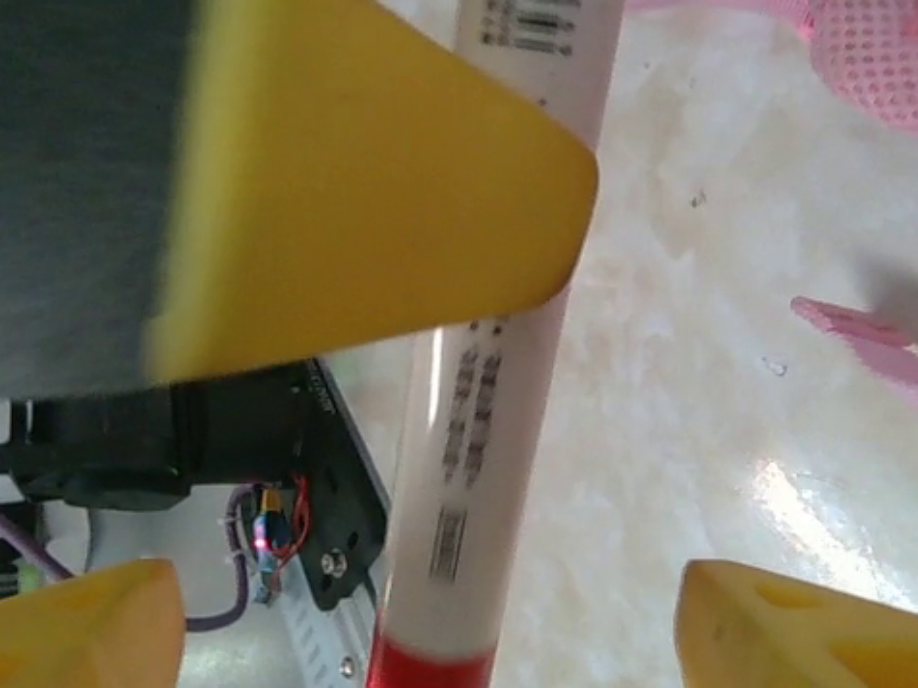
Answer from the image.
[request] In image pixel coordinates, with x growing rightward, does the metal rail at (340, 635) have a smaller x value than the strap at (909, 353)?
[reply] Yes
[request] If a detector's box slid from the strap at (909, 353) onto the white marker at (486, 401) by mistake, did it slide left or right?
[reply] Left
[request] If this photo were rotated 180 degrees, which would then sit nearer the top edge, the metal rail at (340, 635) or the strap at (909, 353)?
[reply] The metal rail
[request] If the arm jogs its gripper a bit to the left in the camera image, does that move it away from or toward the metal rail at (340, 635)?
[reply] Toward
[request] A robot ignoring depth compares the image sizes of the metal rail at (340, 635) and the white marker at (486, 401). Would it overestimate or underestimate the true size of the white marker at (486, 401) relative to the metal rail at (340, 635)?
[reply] Overestimate
